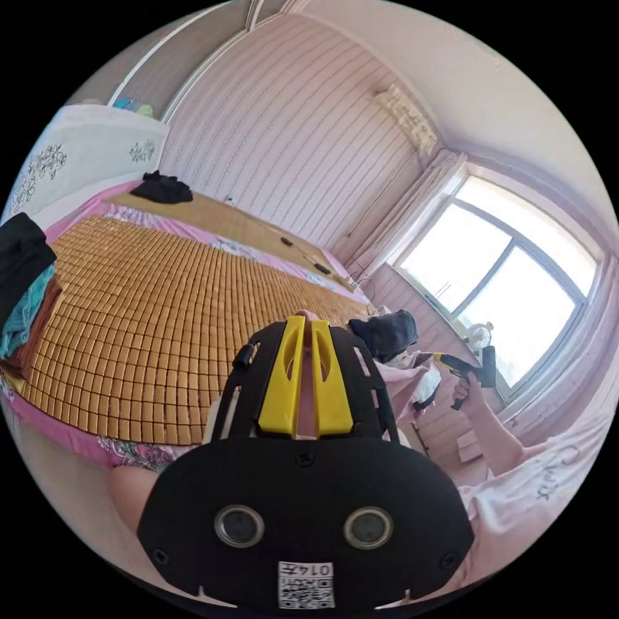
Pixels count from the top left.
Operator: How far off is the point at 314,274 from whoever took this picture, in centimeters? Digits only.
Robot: 129.4
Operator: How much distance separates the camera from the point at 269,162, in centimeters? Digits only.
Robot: 133.1
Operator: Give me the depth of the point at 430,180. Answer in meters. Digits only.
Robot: 1.579
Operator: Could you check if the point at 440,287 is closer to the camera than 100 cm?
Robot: Nope.
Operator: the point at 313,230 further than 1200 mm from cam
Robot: Yep.
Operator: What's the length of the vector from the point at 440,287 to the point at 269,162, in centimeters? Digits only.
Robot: 217.1
